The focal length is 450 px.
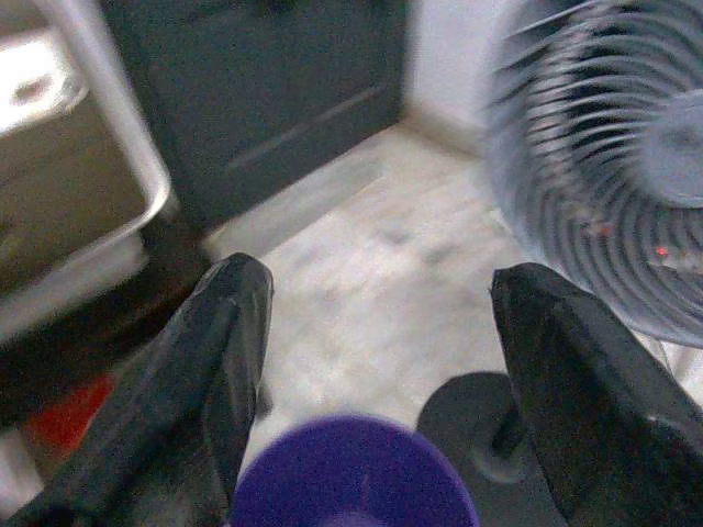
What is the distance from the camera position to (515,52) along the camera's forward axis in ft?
0.842

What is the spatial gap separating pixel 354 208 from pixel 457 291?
357 millimetres

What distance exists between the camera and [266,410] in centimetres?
80.8

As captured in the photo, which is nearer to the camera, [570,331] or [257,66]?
[570,331]

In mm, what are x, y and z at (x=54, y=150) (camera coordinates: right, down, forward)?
(-233, -85, 351)

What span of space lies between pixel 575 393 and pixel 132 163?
41.5 cm

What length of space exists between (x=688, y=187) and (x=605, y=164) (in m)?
0.044

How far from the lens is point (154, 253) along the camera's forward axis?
20.35 inches

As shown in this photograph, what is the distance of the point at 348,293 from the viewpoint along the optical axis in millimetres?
977

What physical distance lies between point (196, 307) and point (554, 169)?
265 mm

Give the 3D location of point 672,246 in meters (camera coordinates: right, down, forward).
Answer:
(0.178, -0.007, 0.247)

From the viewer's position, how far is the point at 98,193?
385 millimetres

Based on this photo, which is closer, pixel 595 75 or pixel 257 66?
pixel 595 75

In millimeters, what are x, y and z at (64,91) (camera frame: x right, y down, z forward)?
(-221, -129, 344)

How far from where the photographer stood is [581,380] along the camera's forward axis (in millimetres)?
65

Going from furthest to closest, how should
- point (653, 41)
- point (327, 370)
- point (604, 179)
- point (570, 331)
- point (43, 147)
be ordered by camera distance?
point (327, 370)
point (43, 147)
point (604, 179)
point (653, 41)
point (570, 331)

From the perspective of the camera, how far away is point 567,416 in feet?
0.226

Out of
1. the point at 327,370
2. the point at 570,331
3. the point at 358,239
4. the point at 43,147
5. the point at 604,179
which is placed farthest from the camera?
the point at 358,239

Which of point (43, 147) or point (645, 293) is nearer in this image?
point (645, 293)

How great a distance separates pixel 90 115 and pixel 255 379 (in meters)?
0.364

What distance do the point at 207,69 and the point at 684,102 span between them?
881 millimetres

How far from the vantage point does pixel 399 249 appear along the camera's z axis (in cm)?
104.8

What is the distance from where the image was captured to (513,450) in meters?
0.706
